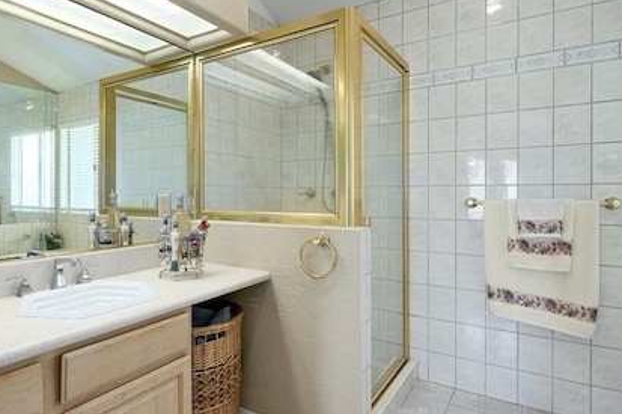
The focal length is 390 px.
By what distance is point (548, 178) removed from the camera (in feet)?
7.33

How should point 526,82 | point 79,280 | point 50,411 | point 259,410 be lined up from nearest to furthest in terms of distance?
point 50,411 < point 79,280 < point 259,410 < point 526,82

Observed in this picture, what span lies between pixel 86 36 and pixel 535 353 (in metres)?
2.74

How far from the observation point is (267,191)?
2.03 meters

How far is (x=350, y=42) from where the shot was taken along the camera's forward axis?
1734mm

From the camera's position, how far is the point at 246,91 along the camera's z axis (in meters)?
2.13

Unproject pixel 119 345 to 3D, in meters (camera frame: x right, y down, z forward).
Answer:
(-0.57, 0.41, 1.09)

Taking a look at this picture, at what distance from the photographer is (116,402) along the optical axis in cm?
109

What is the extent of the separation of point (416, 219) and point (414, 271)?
1.07 ft

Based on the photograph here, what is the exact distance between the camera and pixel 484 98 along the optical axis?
7.72 ft

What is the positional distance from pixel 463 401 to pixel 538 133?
1.50 metres

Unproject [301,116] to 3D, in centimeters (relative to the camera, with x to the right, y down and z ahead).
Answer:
(-7, -47, 203)

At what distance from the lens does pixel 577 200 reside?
83.5 inches

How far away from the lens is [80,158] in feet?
5.17

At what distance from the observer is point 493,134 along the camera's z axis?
7.66 feet

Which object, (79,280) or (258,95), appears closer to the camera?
(79,280)

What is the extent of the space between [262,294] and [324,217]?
1.61ft

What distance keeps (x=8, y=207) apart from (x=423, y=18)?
7.96ft

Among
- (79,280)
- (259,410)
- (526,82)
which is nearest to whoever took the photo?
(79,280)

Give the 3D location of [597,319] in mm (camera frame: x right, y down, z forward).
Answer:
(1366, 551, 2146)

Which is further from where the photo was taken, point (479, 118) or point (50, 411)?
point (479, 118)

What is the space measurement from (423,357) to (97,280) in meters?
1.96
